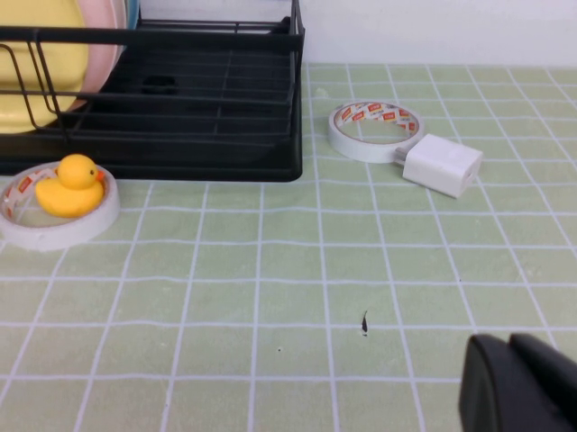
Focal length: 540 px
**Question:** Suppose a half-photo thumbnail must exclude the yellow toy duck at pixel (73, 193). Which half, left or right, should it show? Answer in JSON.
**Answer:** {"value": "right"}

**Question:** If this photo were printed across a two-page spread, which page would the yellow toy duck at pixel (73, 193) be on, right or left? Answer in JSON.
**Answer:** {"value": "left"}

